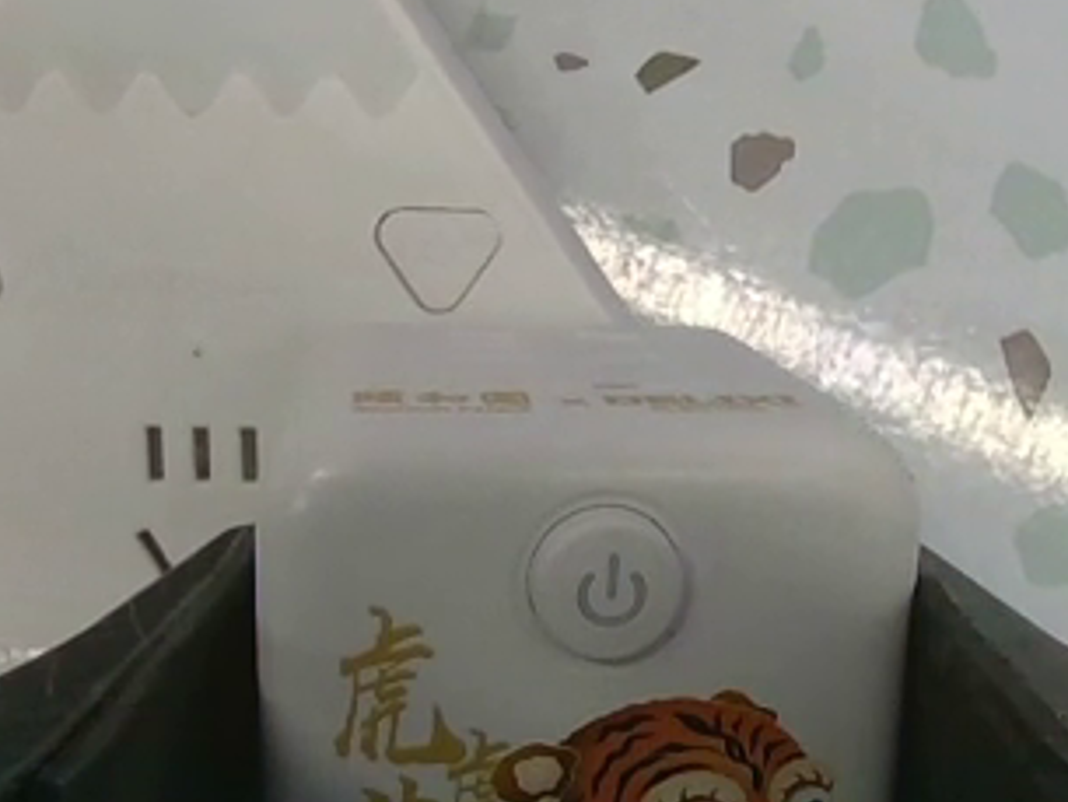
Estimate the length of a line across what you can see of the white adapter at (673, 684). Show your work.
True span ≈ 5.4 cm
Edges: (260, 684), (898, 684)
Span in pixels = 898 - 260 = 638 px
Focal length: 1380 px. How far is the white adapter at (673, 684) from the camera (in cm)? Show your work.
Depth = focal length × true span / span in pixels = 1380 × 5.4 / 638 = 11.7 cm
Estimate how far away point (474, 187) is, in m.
0.182
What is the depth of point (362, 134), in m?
0.179
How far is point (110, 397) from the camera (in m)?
0.178
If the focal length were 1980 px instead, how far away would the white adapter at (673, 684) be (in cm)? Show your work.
Depth = focal length × true span / span in pixels = 1980 × 5.4 / 638 = 16.8 cm
